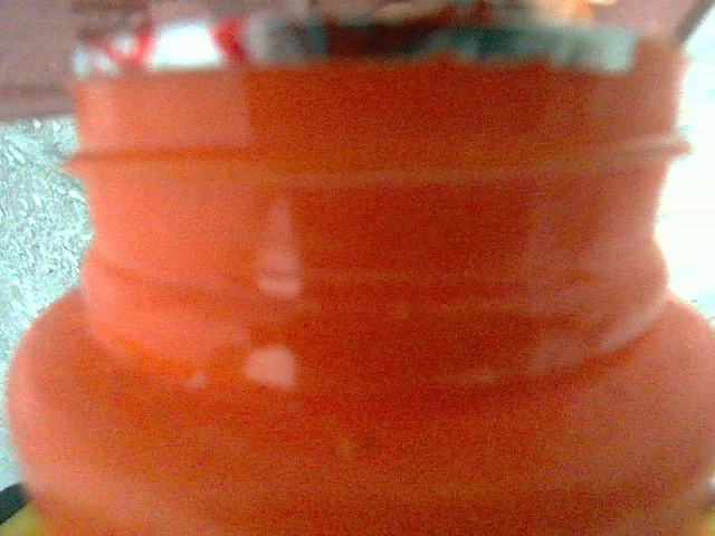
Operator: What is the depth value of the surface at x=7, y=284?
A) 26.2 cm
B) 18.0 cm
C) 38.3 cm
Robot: B) 18.0 cm
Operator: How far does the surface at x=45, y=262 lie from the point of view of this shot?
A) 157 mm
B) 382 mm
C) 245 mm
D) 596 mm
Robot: A) 157 mm
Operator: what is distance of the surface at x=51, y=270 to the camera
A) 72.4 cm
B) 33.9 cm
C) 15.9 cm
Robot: C) 15.9 cm
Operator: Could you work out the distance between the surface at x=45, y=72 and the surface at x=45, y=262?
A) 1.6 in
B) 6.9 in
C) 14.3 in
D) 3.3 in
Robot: D) 3.3 in
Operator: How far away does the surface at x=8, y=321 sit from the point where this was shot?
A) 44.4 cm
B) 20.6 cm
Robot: B) 20.6 cm
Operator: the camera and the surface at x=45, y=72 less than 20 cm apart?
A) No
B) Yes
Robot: B) Yes
